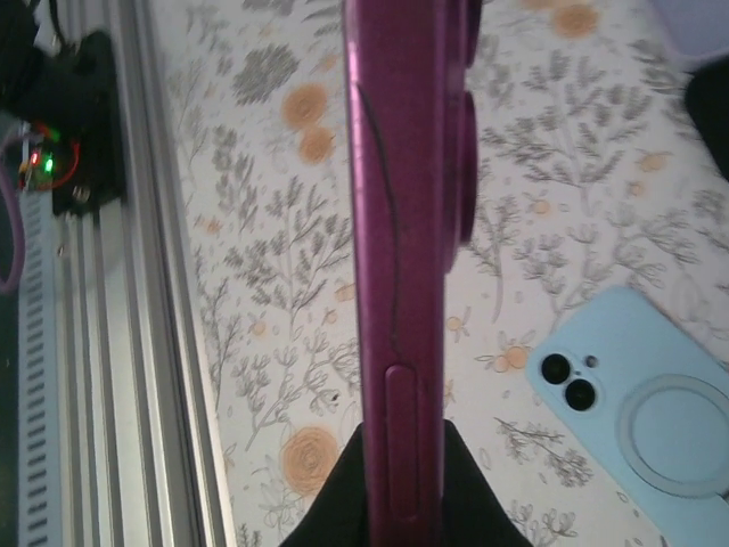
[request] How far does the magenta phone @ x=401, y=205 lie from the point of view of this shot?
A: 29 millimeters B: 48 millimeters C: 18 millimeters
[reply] B: 48 millimeters
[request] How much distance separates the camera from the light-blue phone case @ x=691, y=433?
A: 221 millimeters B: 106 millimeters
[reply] A: 221 millimeters
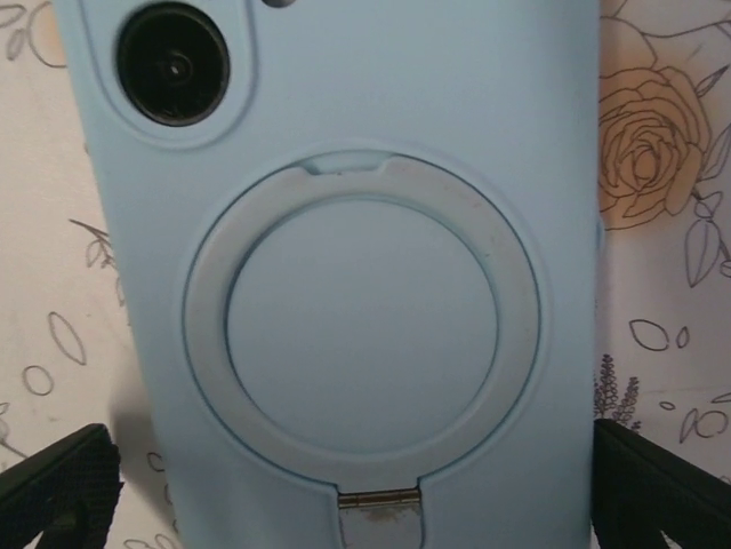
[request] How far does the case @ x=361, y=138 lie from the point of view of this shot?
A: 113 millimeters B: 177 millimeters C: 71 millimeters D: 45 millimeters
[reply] C: 71 millimeters
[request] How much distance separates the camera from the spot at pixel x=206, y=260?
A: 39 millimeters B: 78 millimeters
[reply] B: 78 millimeters
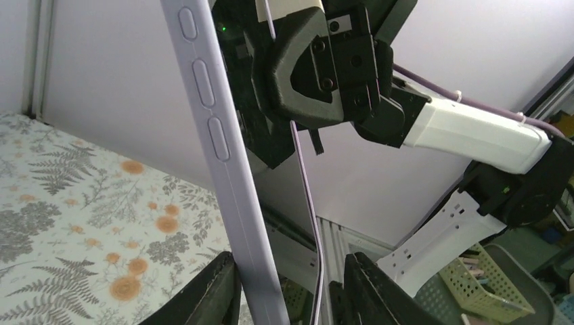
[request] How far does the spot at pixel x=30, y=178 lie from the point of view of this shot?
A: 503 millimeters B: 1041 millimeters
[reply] A: 503 millimeters
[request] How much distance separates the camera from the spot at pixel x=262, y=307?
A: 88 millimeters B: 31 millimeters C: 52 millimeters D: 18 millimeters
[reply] A: 88 millimeters
